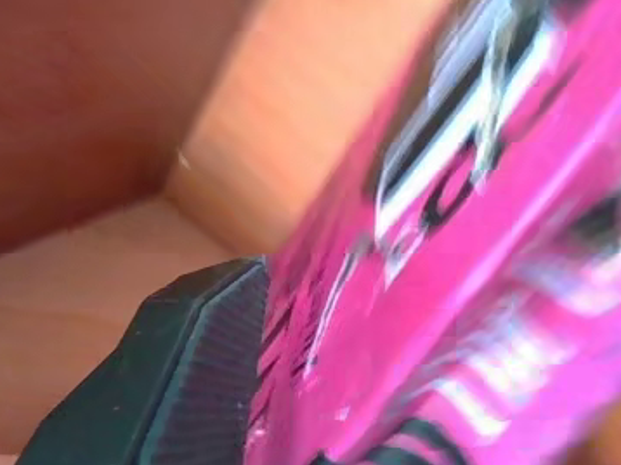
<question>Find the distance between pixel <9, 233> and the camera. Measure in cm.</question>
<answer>22.8 centimeters</answer>
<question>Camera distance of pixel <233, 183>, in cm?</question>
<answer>27.5 centimeters</answer>
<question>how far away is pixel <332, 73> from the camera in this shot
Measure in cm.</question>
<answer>24.0 centimeters</answer>
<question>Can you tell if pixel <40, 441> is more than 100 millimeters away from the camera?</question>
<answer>no</answer>
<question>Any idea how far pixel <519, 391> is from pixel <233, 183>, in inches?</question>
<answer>8.4 inches</answer>
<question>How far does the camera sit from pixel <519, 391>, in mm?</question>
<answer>71 millimeters</answer>
